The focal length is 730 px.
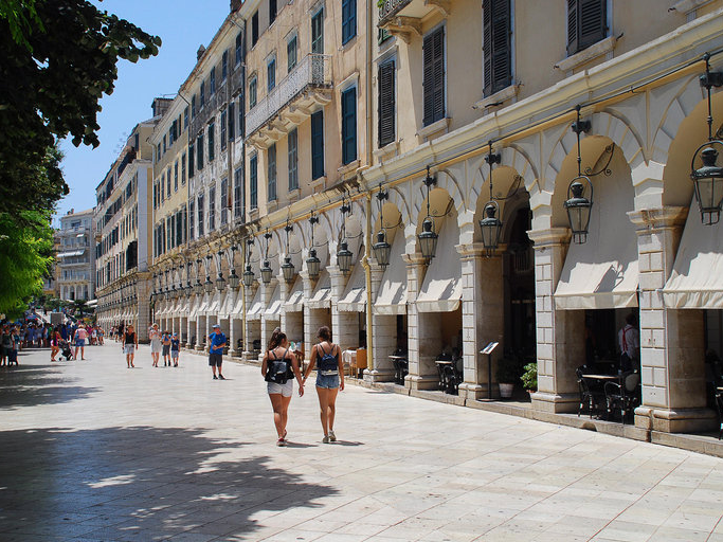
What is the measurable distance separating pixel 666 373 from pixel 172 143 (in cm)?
4303

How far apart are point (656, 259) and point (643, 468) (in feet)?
10.8

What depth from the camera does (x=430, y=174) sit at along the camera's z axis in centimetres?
1708

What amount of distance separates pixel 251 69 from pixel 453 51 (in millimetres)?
16705

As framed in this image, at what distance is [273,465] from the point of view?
9.22 meters

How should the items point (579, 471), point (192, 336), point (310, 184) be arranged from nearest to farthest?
1. point (579, 471)
2. point (310, 184)
3. point (192, 336)

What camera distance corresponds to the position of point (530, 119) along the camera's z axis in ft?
44.5

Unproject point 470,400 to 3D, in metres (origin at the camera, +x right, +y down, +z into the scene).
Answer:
(2.27, 2.69, 15.16)

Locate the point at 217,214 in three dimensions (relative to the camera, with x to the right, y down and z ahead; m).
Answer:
(-7.08, -2.78, 35.72)

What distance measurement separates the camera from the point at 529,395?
15.0 metres

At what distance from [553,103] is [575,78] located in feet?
2.80

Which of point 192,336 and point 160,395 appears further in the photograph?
point 192,336

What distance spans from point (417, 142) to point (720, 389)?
1007 centimetres

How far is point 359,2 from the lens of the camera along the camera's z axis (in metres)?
20.5

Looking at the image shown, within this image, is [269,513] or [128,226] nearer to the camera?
[269,513]

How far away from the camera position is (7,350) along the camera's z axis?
31.4m

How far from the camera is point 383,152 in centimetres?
1926

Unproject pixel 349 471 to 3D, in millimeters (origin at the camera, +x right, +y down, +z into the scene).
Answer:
(-141, 2423, 8796)

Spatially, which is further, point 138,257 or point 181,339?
point 138,257

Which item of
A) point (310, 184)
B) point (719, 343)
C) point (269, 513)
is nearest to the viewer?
point (269, 513)

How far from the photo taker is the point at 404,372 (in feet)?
62.7

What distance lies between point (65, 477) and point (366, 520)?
4151 mm

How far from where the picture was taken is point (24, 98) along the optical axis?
7.67m
